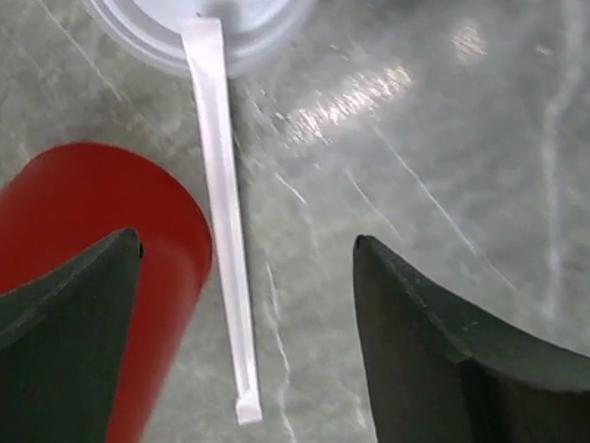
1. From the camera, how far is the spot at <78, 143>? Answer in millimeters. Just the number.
257
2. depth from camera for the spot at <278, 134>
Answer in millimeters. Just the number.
241
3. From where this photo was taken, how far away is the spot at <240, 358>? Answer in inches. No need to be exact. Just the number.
13
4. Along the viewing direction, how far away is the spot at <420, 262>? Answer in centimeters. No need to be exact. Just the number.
27
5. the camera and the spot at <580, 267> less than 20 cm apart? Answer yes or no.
no
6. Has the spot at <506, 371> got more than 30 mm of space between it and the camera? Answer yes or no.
yes
